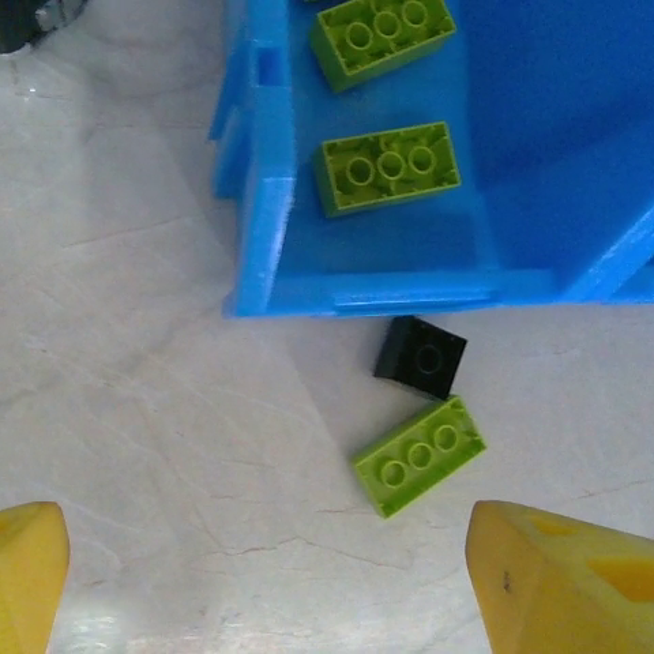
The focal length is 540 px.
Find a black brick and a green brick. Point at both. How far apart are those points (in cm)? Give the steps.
Black brick: at (420, 357), depth ≈ 25.0 cm
Green brick: at (420, 454), depth ≈ 26.3 cm
Offset in the image plane ≈ 4.9 cm
Depth offset = 26.3 − 25.0 = 1.3 cm
Distance = √(offset in the image plane² + depth offset²) = √(4.9² + 1.3²) = 5.1 cm
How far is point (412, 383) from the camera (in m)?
0.249
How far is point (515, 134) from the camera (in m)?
0.249
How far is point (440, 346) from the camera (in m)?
0.252
